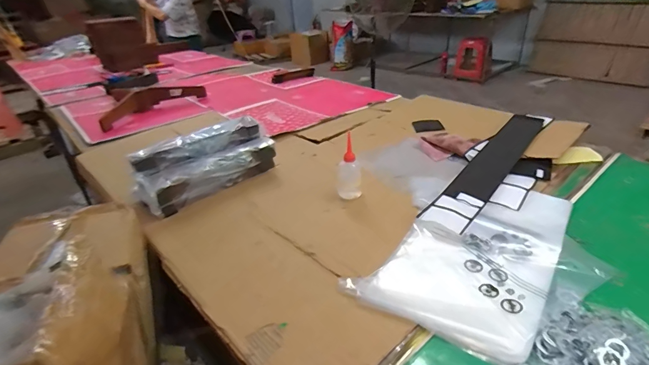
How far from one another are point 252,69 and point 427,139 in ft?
4.25

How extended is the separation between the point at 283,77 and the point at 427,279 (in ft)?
4.56

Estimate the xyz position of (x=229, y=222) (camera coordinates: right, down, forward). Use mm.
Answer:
(-231, 97, 890)

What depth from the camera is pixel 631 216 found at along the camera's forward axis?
80.3cm

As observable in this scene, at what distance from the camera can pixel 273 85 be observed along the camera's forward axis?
69.34 inches

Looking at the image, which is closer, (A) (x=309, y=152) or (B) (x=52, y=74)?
(A) (x=309, y=152)

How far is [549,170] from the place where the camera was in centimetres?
94.9

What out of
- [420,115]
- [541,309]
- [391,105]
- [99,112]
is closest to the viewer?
[541,309]

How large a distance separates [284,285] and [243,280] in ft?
0.28

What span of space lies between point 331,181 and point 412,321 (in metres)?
0.45

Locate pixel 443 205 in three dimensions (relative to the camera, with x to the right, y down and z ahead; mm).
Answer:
(270, 52, 825)

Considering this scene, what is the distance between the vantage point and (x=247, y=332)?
61.0cm

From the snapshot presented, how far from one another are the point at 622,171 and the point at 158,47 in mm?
2650

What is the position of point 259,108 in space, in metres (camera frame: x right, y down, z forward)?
(-0.268, -0.304, 1.494)

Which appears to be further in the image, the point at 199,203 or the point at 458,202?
the point at 199,203

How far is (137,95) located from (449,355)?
148.0cm

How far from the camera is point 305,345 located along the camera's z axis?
579 millimetres

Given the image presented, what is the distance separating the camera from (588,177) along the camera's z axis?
0.94m

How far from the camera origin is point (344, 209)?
894mm

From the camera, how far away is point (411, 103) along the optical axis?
1.42 meters

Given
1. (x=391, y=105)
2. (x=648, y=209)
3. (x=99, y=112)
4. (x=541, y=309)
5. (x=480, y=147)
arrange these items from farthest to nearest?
(x=99, y=112) > (x=391, y=105) > (x=480, y=147) > (x=648, y=209) > (x=541, y=309)

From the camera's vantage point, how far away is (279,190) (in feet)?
3.14

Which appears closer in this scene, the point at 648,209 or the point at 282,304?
the point at 282,304
